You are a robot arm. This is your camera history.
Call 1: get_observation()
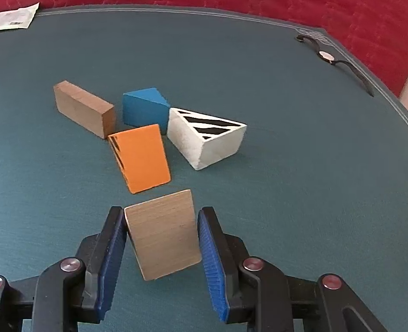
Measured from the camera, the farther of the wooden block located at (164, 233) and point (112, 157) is point (112, 157).
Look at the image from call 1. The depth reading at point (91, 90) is 233 millimeters.
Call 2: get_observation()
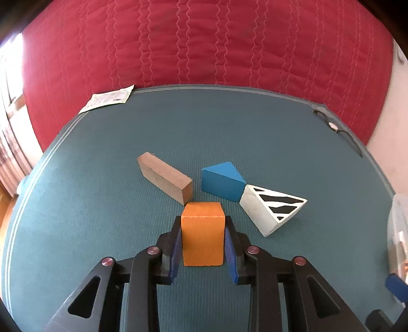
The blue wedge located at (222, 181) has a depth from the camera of 134 millimeters.
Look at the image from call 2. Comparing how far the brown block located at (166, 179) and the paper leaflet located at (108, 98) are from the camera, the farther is the paper leaflet.
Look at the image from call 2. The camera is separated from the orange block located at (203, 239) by 105 millimeters.
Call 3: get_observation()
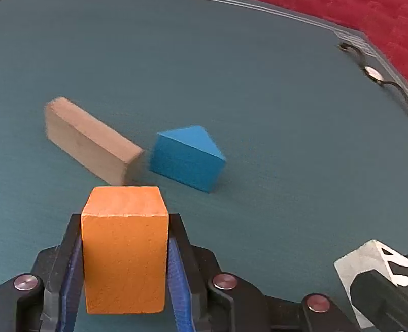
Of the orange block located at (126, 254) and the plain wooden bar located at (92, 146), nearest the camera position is the orange block.
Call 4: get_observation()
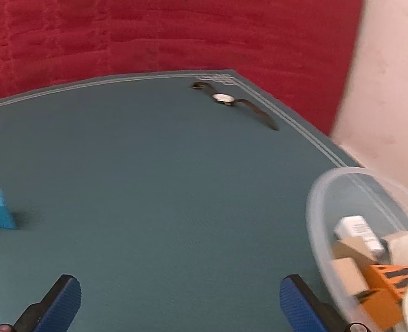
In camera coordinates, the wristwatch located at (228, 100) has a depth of 409 millimeters.
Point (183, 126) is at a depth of 332 millimeters.
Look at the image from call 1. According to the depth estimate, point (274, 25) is 470 millimeters from the camera.
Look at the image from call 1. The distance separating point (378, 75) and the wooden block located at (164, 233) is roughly 855 millimeters.
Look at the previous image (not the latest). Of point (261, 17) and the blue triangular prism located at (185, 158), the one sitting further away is point (261, 17).
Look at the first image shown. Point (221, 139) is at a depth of 182 millimeters.
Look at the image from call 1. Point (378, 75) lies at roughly 673 millimeters from the camera.
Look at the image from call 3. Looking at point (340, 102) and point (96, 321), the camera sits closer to point (96, 321).
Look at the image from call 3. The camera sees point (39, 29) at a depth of 249 millimeters.
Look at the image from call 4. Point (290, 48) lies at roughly 612 millimeters from the camera.
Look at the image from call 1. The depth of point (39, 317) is 49 millimeters.
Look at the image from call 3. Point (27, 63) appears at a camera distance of 212 millimeters.
